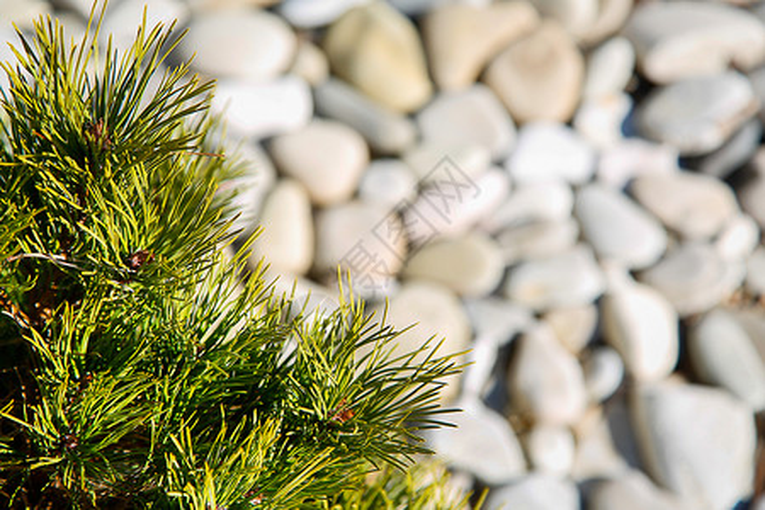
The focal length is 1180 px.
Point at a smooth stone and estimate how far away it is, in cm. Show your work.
Pixel: (697, 113)
Opposite edges: (638, 126), (755, 97)
Size in pixels = √((755 - 638)² + (126 - 97)²) = 121 px
Actual size ≈ 7.0 cm
Depth = focal length × actual size / size in pixels = 1180 × 7.0 / 121 = 68.3 cm
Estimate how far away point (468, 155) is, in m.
0.65
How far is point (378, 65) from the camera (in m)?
0.65
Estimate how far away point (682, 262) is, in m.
0.67
